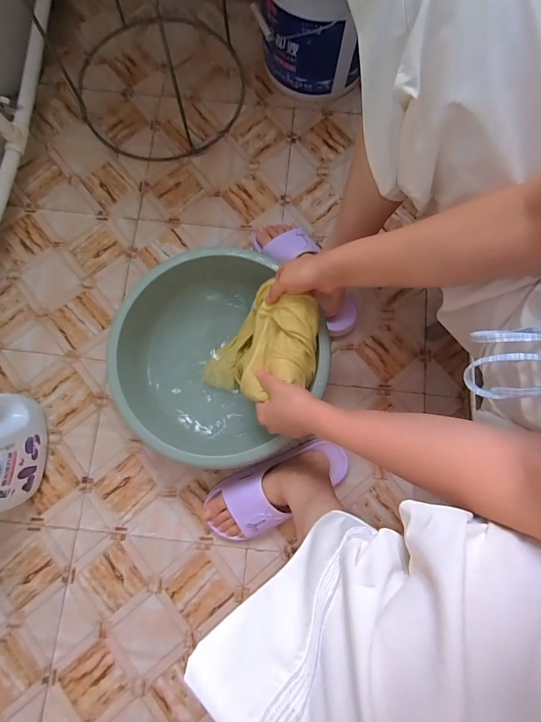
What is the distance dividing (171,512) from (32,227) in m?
0.621

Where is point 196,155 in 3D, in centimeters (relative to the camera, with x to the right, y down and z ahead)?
(-15.9, -44.2, 72.3)

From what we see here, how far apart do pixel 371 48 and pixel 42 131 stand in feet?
2.335

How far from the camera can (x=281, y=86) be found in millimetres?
737

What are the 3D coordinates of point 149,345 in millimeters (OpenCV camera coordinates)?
(-219, -29, 622)

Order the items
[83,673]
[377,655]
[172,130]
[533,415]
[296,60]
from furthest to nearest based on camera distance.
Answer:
[172,130], [296,60], [83,673], [533,415], [377,655]

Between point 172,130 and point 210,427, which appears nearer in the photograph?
point 210,427

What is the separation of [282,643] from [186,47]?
1030 millimetres

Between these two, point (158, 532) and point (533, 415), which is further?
point (158, 532)

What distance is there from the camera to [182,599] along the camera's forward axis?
1.974ft

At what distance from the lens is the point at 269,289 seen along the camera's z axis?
0.530 metres

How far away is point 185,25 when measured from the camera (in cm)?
74.3

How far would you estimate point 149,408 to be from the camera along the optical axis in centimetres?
59.9

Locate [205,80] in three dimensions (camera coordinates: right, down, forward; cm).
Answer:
(-14.4, -62.6, 74.2)

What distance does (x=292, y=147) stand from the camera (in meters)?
0.725

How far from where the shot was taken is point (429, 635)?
0.741 ft

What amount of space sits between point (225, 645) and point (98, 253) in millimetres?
679

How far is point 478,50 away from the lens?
0.298 m

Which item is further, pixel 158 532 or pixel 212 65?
pixel 212 65

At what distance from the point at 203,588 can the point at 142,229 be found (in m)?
0.680

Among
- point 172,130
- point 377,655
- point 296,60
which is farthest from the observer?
point 172,130

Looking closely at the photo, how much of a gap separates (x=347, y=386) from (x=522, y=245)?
383 millimetres

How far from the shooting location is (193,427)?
0.597 meters
